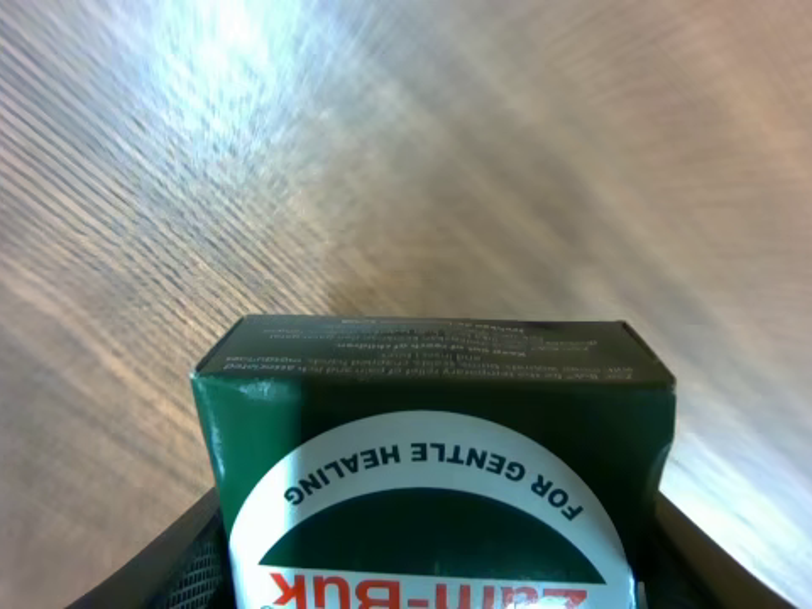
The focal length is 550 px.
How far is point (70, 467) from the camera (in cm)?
15.5
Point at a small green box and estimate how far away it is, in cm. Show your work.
Pixel: (438, 449)
Endpoints: (212, 462), (663, 462)
Span in pixels = 663 - 212 = 451 px
Real span ~ 6.0 cm
Depth = focal length * real span / span in pixels = 550 * 6.0 / 451 = 7.3 cm
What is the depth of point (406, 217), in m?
0.152
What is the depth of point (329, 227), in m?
0.149
